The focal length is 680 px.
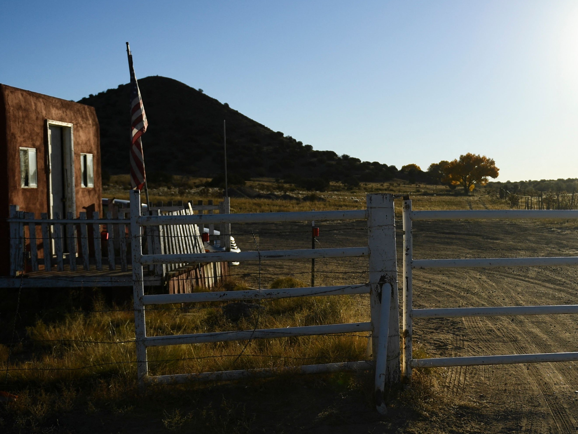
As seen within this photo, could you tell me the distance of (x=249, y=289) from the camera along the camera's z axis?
33.1ft

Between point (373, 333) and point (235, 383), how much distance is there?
51.5 inches

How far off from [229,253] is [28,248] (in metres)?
8.04

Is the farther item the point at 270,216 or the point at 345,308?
the point at 345,308

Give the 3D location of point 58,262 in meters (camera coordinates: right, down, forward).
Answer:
(-3.96, 0.82, 12.49)

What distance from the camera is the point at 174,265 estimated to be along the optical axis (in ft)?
40.6

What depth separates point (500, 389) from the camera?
603cm

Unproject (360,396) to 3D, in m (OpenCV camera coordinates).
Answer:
(0.60, 1.52, 5.66)

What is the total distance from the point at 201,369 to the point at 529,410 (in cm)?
300

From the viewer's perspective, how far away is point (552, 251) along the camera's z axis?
20326 mm

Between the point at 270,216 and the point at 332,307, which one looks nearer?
the point at 270,216

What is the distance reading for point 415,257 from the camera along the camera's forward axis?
19.9 metres

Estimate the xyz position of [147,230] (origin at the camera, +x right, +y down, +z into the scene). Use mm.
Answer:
(-2313, 248, 11707)

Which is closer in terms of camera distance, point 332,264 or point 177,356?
point 177,356

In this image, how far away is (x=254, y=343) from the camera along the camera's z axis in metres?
6.97

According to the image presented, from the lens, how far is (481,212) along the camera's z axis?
18.7 feet

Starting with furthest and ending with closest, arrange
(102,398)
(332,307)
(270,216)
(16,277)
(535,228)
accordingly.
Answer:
(535,228)
(16,277)
(332,307)
(102,398)
(270,216)

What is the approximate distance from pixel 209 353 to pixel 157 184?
2134 inches

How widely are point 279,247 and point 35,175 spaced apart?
35.9 feet

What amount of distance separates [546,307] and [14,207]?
9.39 meters

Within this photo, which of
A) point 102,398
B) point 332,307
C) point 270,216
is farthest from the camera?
point 332,307

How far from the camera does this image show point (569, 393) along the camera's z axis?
19.1 ft

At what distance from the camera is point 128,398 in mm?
5907
